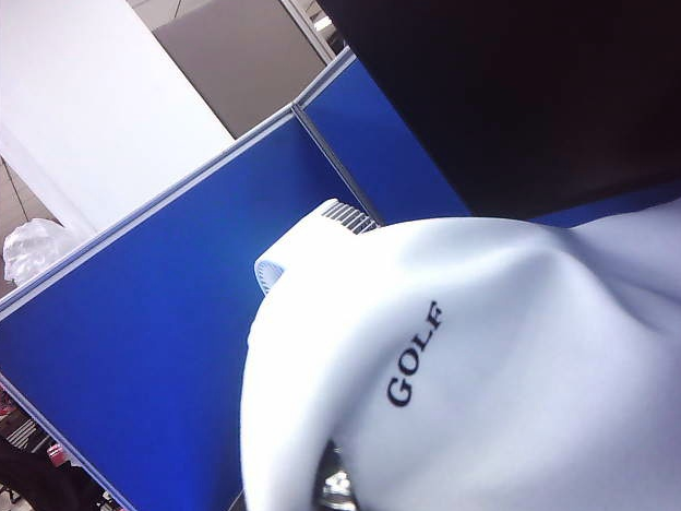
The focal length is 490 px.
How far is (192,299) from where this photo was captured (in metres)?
0.664

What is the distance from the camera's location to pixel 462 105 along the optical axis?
0.465m

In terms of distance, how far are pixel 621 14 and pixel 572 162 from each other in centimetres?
13.3

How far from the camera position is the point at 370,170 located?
0.814 m

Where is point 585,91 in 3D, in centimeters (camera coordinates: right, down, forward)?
(19.0, -12.7, 38.3)

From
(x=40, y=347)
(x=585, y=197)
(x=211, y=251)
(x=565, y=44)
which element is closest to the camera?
(x=565, y=44)

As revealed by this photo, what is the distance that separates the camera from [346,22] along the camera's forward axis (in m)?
0.481

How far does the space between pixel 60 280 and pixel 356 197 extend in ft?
1.532

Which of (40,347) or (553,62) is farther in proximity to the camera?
(40,347)

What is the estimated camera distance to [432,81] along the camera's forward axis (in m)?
0.467

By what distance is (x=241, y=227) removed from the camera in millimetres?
720

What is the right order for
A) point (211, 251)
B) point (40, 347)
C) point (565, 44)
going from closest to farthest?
1. point (565, 44)
2. point (40, 347)
3. point (211, 251)

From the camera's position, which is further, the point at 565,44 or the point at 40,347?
the point at 40,347

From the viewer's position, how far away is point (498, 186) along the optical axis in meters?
0.509

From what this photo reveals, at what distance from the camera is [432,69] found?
458 millimetres

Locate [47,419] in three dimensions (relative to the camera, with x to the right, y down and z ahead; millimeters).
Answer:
(-320, 180, 552)

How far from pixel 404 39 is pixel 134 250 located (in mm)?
411

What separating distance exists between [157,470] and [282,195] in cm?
40.6

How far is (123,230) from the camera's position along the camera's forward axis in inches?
24.78

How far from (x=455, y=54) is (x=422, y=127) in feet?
0.311

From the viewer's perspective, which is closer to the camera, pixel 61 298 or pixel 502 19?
pixel 502 19

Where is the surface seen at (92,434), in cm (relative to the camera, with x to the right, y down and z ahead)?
(-28.1, 20.2, 57.2)

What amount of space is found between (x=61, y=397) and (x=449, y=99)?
523 mm
